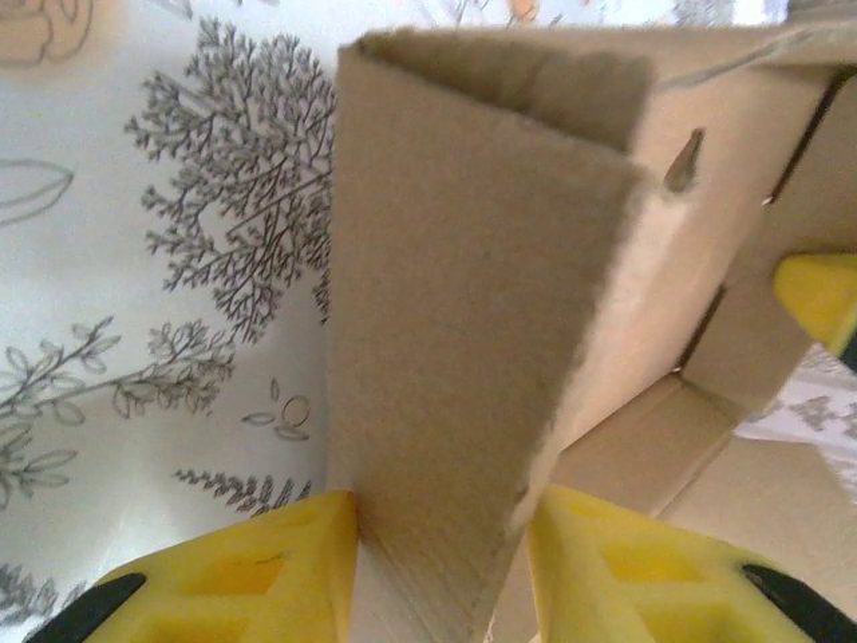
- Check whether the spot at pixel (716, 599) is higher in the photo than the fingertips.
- no
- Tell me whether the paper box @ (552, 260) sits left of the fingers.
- no
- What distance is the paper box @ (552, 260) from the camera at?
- 53 millimetres
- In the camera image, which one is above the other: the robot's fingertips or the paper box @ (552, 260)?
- the paper box @ (552, 260)
